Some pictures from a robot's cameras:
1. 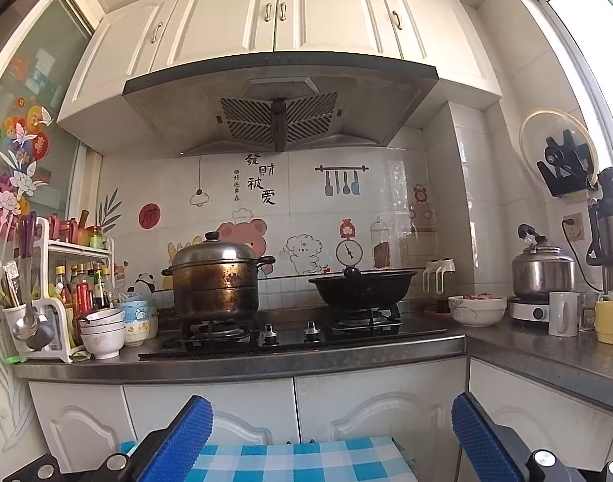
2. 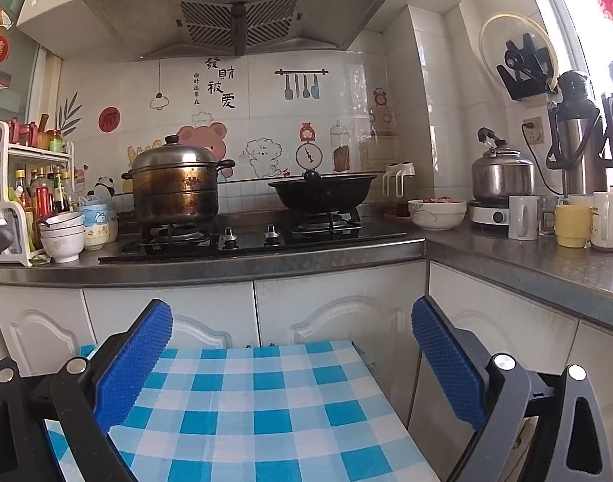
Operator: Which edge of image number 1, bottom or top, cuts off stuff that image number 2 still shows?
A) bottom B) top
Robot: A
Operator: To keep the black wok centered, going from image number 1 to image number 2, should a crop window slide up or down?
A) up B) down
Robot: A
